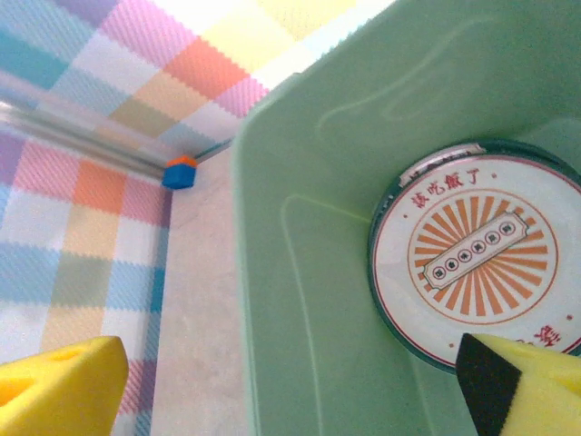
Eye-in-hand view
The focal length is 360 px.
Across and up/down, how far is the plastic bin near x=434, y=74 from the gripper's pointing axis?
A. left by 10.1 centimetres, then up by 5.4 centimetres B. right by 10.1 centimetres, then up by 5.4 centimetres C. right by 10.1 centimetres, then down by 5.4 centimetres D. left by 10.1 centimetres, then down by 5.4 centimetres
B
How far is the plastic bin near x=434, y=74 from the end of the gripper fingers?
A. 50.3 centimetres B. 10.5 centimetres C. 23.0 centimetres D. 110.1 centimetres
C
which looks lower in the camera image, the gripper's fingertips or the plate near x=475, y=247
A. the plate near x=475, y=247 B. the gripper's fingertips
B
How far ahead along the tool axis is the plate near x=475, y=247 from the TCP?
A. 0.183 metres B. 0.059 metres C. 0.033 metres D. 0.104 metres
A
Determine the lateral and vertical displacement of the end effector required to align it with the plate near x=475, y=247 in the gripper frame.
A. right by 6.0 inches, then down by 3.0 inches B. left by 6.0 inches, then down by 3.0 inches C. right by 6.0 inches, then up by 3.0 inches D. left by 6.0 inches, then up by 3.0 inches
A
